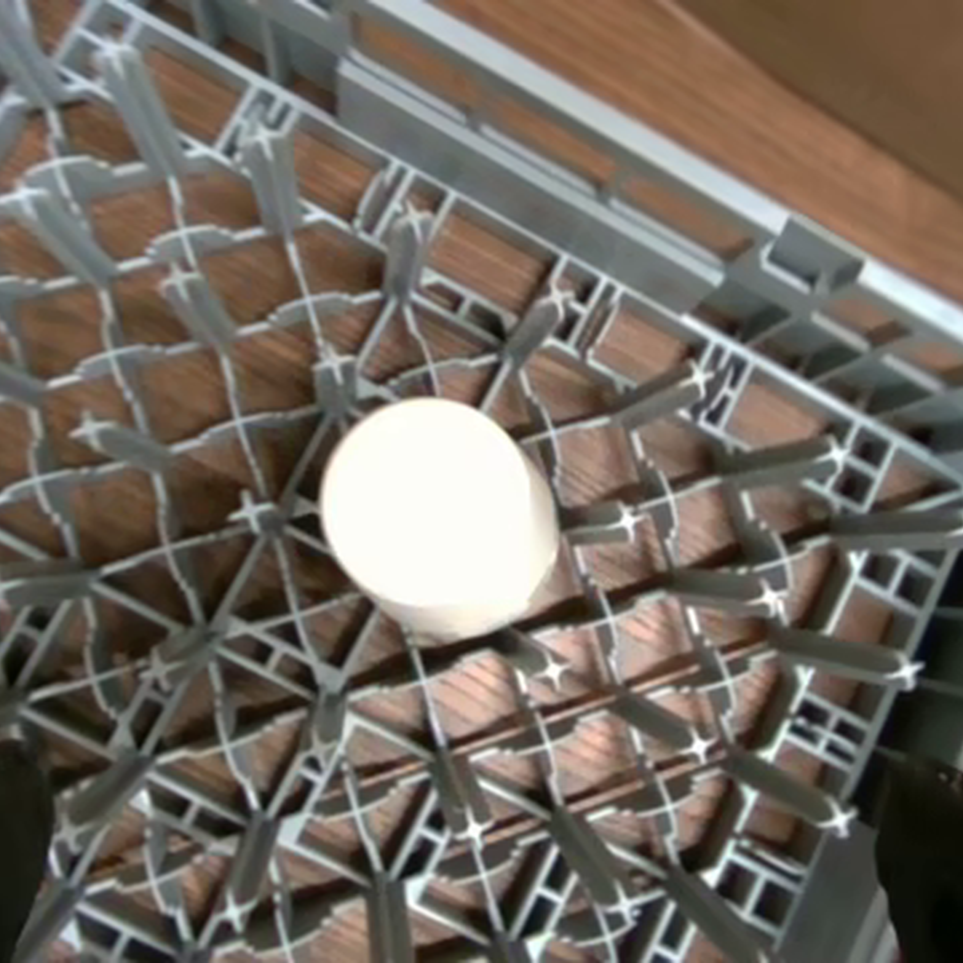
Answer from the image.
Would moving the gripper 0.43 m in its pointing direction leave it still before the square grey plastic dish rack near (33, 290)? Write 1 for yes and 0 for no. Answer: 0
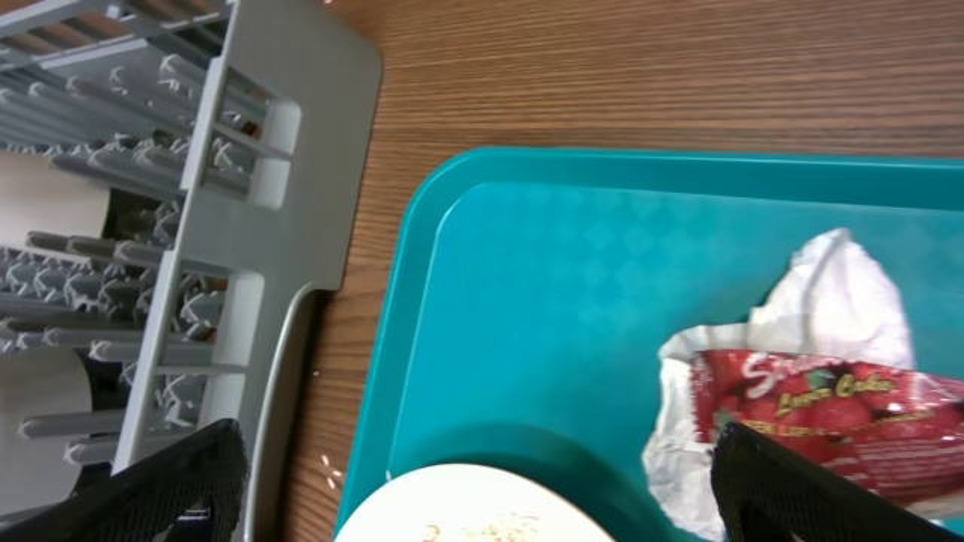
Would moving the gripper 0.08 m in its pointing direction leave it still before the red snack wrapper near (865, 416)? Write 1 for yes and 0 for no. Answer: 0
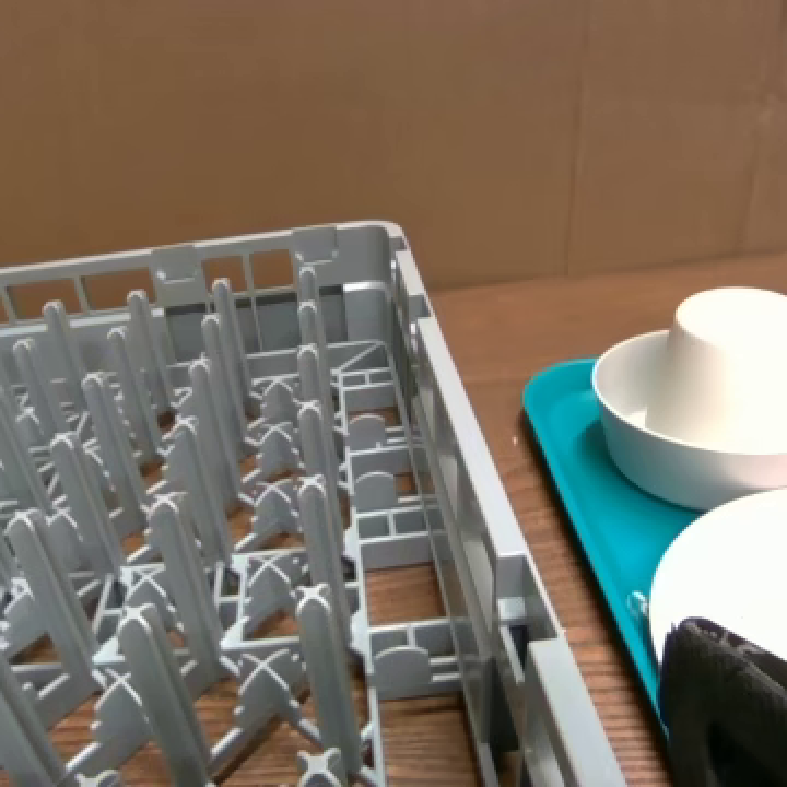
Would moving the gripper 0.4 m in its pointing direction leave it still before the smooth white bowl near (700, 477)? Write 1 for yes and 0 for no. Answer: 0
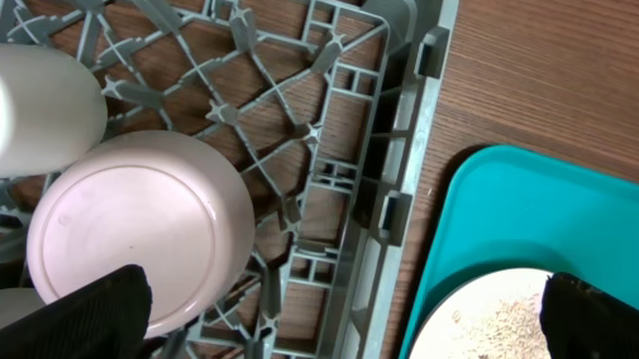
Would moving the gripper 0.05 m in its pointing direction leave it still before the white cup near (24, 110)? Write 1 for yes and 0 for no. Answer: 1
